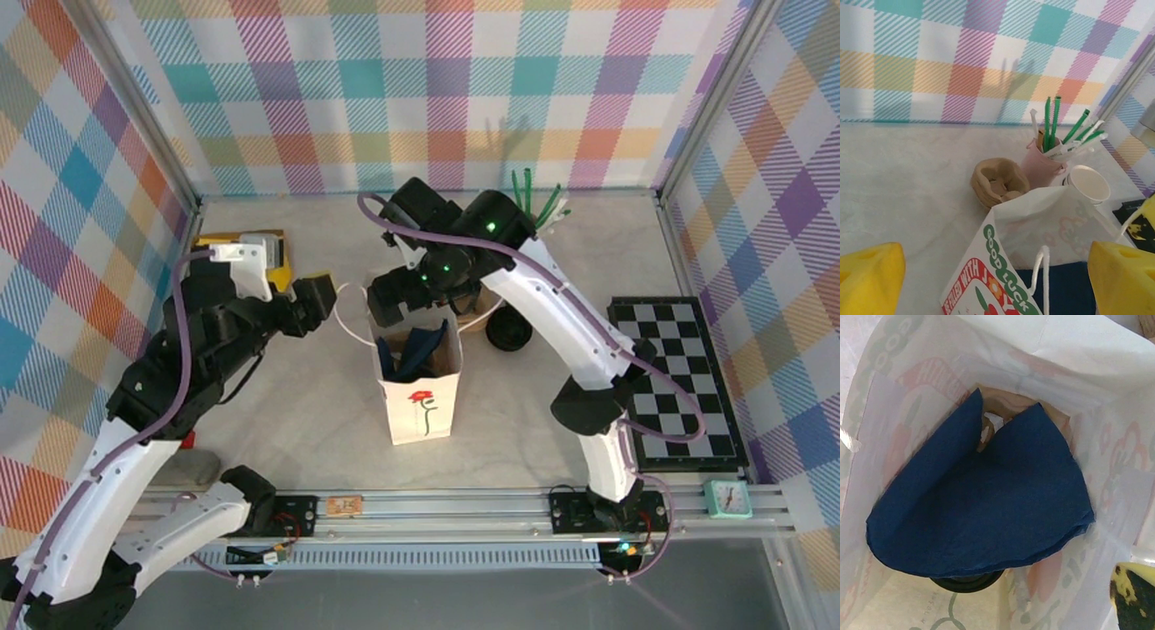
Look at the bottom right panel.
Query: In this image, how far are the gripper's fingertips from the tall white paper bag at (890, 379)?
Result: roughly 4.1 inches
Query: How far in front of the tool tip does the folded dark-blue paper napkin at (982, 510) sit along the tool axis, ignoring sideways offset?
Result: roughly 5.2 inches
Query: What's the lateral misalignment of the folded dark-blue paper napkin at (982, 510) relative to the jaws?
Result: right 0.8 inches
